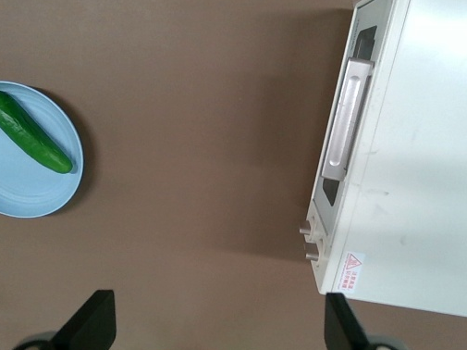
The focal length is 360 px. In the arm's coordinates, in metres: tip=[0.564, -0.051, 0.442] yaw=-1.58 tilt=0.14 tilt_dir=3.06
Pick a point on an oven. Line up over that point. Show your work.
Oven: at (430, 142)
Where the gripper would land: (246, 130)
Error right in the picture ≈ 0.198 m
Error up in the picture ≈ 0.018 m (measured in the arm's xy plane; from this camera angle, the point appears below the landing spot)
Picture right, in the arm's axes = (cos(yaw), sin(yaw)) = (cos(-1.58), sin(-1.58)) = (-0.009, -1.000)
Picture up, in the arm's axes = (-sin(yaw), cos(yaw)) = (1.000, -0.009)
Move = error right * picture right + error up * picture up = 0.198 * (-0.009, -1.000) + 0.018 * (1.000, -0.009) = (0.016, -0.198) m
Target = tip + move = (0.564, -0.051) + (0.016, -0.198) = (0.580, -0.249) m
Distance to move = sqrt(0.016^2 + (-0.198)^2) = 0.199 m
Already lined up (within 0.02 m)? 0.199 >= 0.02, so no
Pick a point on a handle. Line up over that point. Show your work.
Handle: at (341, 129)
Where the gripper would land: (246, 130)
Error right in the picture ≈ 0.108 m
Error up in the picture ≈ 0.030 m
Picture right, in the arm's axes = (cos(yaw), sin(yaw)) = (cos(-1.58), sin(-1.58)) = (-0.009, -1.000)
Picture up, in the arm's axes = (-sin(yaw), cos(yaw)) = (1.000, -0.009)
Move = error right * picture right + error up * picture up = 0.108 * (-0.009, -1.000) + 0.030 * (1.000, -0.009) = (0.029, -0.108) m
Target = tip + move = (0.564, -0.051) + (0.029, -0.108) = (0.593, -0.159) m
Distance to move = sqrt(0.029^2 + (-0.108)^2) = 0.112 m
Already lined up (within 0.02 m)? 0.112 >= 0.02, so no
